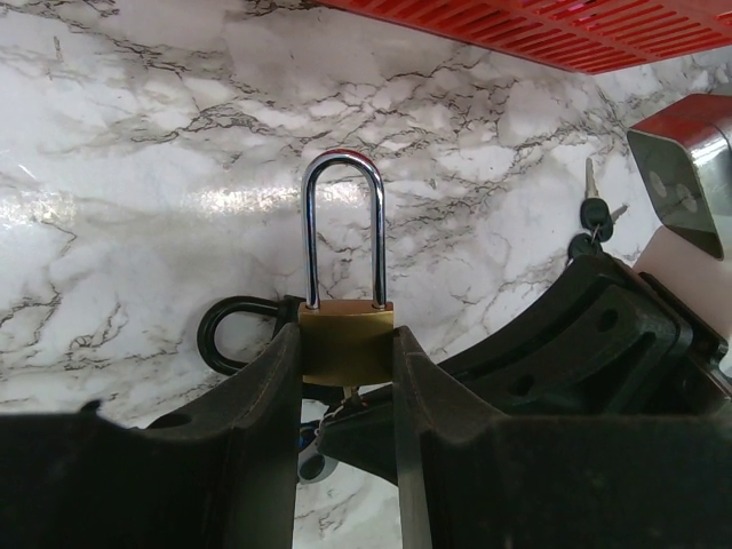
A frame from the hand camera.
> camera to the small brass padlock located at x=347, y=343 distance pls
12.5 cm
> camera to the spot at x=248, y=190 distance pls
23.6 cm
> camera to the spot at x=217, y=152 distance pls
22.7 cm
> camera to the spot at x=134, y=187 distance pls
20.8 cm
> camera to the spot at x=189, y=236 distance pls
22.2 cm
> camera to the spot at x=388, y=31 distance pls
27.7 cm
